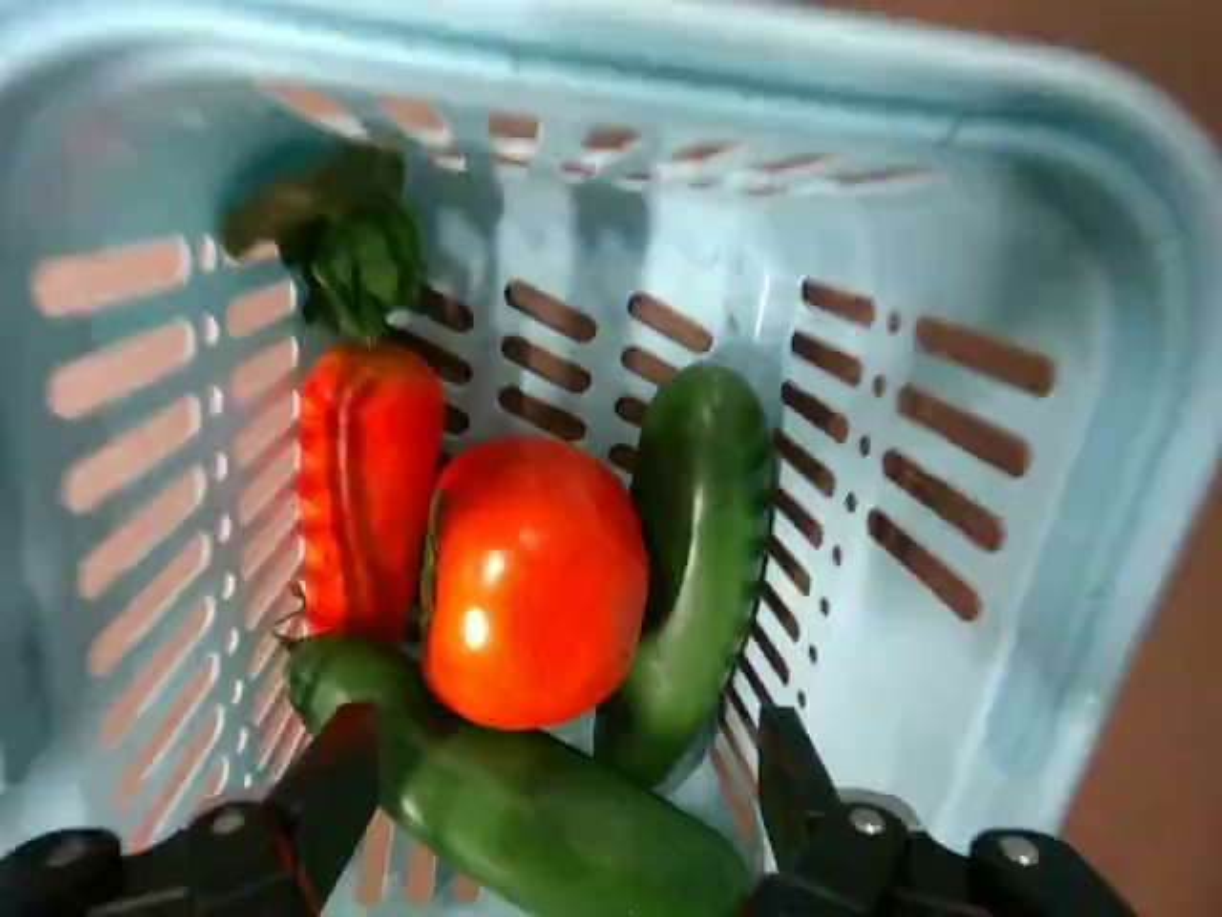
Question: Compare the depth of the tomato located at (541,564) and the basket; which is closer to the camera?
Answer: the basket

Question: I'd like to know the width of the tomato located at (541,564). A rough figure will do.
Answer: 62 mm

